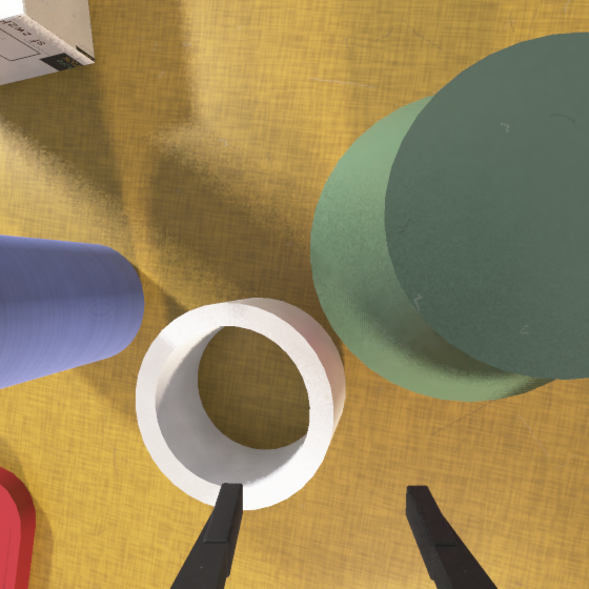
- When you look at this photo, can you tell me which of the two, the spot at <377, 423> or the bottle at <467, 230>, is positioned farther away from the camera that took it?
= spot at <377, 423>
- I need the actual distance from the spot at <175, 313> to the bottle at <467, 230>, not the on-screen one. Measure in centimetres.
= 24.5
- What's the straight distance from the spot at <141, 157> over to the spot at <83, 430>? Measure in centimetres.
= 17.1
